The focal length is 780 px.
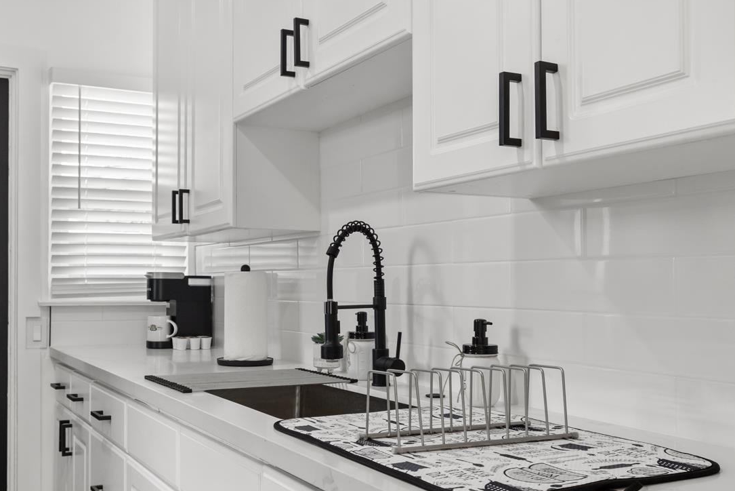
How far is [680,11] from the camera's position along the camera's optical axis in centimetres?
106

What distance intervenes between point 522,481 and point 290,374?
136cm

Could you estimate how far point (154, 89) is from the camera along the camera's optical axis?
3087mm

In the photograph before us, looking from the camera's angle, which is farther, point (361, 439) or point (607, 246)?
point (607, 246)

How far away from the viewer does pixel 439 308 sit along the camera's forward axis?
198cm

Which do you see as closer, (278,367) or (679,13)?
(679,13)

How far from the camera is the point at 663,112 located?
1074mm

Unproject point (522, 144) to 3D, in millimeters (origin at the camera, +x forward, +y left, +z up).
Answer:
(1296, -248, 162)

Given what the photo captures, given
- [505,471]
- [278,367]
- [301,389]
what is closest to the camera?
[505,471]

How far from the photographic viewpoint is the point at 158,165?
300 cm

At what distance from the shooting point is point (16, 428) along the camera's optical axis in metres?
3.10

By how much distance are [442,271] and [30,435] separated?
6.88 ft

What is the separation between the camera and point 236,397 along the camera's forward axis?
6.02ft

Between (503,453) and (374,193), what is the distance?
118 cm

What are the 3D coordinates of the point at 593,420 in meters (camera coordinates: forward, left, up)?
(1.54, -0.44, -0.34)

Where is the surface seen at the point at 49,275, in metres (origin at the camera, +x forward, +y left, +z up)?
(3.17, 1.34, -0.13)

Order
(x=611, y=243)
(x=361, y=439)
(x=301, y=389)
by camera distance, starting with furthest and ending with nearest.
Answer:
(x=301, y=389), (x=611, y=243), (x=361, y=439)

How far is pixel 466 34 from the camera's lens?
142 cm

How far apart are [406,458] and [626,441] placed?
0.40 meters

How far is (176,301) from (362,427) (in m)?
1.88

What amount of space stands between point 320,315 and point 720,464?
151cm

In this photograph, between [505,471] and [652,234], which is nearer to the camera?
[505,471]

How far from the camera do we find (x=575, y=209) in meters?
1.61
